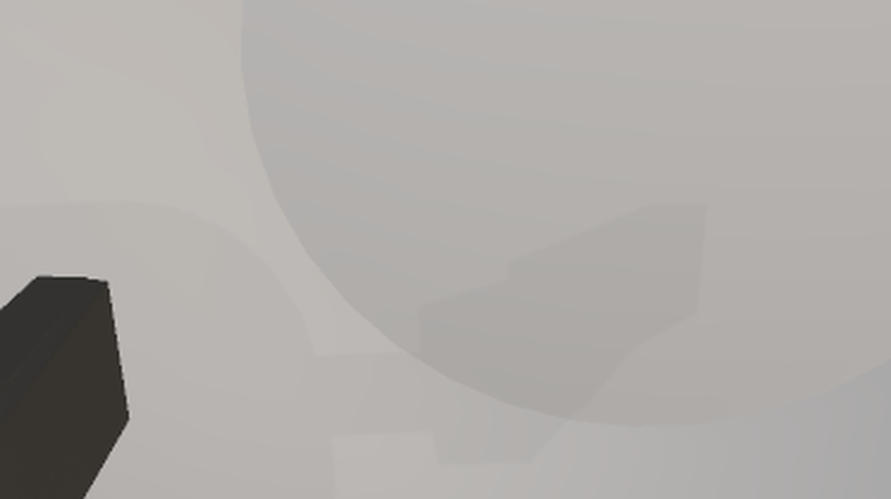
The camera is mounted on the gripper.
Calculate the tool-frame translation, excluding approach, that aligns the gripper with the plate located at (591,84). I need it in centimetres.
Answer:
0.4 right, 1.1 up
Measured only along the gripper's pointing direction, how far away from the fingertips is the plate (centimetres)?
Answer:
5.1
